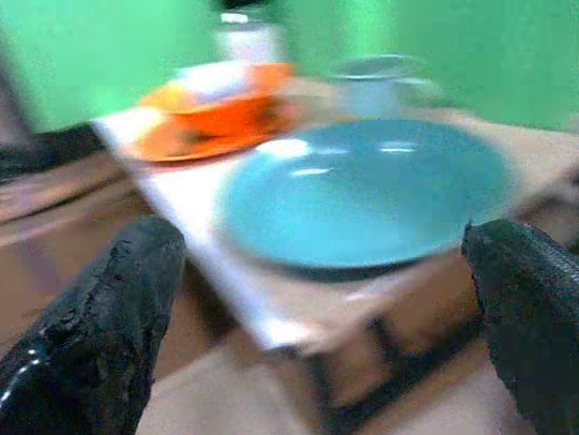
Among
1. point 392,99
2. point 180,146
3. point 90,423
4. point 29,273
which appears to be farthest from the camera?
point 29,273

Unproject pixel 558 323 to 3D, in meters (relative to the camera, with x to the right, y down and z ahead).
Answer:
(0.042, 0.016, 0.067)

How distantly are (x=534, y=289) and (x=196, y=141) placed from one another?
1.661 feet

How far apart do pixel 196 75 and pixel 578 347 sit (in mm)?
520

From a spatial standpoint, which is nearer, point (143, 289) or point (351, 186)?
point (143, 289)

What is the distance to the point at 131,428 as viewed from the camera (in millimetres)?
74

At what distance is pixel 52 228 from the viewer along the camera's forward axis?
837 mm

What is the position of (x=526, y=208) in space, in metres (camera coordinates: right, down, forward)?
(0.168, -0.006, 0.303)

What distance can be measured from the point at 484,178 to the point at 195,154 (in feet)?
1.044

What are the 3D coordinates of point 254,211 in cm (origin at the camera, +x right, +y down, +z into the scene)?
(-2.8, -0.5, 34.8)

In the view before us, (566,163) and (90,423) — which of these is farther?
(566,163)

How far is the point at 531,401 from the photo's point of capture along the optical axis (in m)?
0.077

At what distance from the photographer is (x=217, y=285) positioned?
0.955 feet

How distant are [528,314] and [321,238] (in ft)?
0.790

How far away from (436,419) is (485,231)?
887 millimetres

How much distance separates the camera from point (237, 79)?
0.524 meters

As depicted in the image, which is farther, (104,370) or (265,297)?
(265,297)

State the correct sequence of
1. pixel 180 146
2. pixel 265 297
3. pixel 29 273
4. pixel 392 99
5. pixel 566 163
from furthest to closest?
pixel 29 273
pixel 180 146
pixel 392 99
pixel 566 163
pixel 265 297

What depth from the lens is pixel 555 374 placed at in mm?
70

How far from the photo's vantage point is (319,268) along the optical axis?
289mm

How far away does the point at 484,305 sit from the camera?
9.2cm

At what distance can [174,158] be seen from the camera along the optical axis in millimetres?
497

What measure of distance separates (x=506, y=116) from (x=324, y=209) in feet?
0.696
